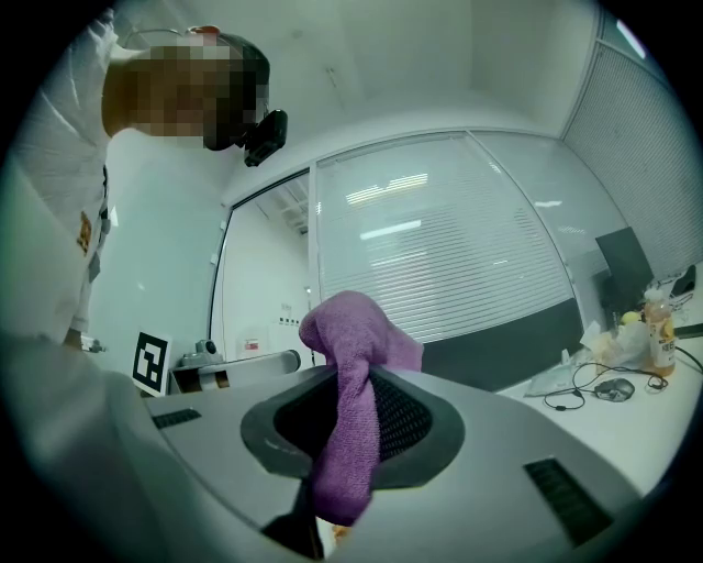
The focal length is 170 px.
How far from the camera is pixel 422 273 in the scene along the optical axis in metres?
0.688

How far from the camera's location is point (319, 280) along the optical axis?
0.789m

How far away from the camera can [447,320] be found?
60.1 cm

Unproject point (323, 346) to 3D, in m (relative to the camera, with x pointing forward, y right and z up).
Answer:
(0.125, -0.023, -0.051)

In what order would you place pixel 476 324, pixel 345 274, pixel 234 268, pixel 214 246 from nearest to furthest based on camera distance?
pixel 476 324 → pixel 345 274 → pixel 214 246 → pixel 234 268

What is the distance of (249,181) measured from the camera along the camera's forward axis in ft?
4.284

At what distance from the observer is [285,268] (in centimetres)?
244.0

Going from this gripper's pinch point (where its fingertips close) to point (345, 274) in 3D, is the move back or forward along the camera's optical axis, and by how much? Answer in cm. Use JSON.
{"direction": "forward", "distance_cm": 67.8}

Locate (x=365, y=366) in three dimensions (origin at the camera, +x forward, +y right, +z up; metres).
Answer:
(0.098, 0.008, -0.053)

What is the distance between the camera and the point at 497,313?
1.785 ft

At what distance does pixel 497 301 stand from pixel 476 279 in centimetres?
12.8

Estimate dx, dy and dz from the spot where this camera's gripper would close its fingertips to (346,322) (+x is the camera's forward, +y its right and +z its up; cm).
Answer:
(0.9, 0.3, 2.5)

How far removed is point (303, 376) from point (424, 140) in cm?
153.4

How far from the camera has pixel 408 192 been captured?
84.6 centimetres

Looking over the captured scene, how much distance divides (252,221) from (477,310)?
8.128 ft

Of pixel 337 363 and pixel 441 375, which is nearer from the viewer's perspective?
pixel 337 363

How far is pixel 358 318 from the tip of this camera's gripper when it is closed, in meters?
0.032

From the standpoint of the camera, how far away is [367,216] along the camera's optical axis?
86.3 centimetres

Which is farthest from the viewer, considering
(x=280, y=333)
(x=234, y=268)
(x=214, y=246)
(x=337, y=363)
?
(x=280, y=333)

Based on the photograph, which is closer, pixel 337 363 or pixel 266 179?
pixel 337 363

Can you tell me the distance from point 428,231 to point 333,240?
1.600 ft

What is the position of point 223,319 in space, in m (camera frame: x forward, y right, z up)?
(1.322, -1.214, -0.348)

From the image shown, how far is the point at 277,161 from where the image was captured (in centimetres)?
129.8

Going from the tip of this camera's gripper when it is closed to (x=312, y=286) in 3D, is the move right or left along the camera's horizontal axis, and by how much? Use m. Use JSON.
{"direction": "left", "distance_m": 0.184}

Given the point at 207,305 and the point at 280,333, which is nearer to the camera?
the point at 207,305

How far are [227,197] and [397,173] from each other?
1.602 m

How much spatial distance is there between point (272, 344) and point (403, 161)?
2.214m
